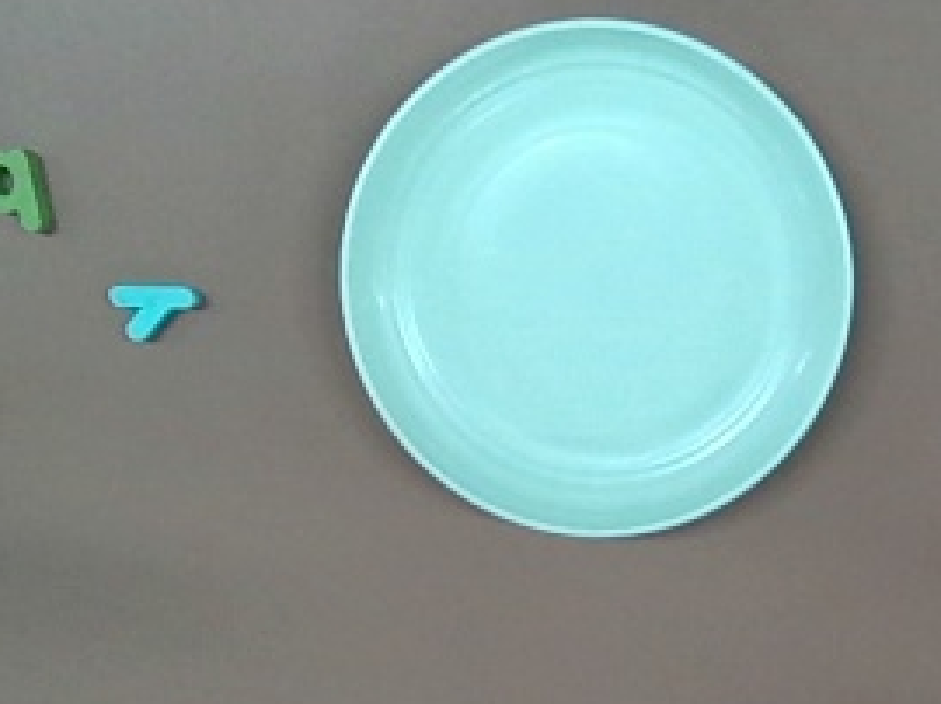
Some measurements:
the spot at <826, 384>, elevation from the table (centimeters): 2.1
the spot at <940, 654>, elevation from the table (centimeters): 0.0
